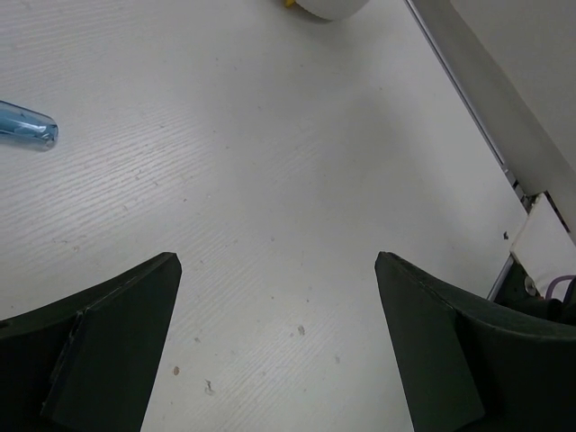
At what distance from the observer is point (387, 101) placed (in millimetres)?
457

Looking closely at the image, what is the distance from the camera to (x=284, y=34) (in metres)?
0.387

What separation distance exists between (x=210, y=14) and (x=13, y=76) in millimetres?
181

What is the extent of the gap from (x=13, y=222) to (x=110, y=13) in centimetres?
18.5

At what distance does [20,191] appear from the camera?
22.3 cm

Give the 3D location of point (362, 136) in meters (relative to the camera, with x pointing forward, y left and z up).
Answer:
(0.412, -0.084, 0.099)

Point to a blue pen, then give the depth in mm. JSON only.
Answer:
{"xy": [25, 124], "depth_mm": 224}

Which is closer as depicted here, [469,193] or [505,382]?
[505,382]

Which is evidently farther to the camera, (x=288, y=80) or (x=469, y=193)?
(x=469, y=193)

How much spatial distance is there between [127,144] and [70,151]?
0.126 ft

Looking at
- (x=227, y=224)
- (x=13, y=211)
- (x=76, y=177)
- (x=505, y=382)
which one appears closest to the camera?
(x=505, y=382)

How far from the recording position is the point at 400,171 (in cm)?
43.5

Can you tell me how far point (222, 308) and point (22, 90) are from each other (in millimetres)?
207

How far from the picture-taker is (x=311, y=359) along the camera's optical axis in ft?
0.995

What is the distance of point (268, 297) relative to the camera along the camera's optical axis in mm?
297

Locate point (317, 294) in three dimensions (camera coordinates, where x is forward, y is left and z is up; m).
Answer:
(0.323, -0.024, -0.067)

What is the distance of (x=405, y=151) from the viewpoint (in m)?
0.450

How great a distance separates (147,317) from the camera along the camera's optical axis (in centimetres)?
11.6
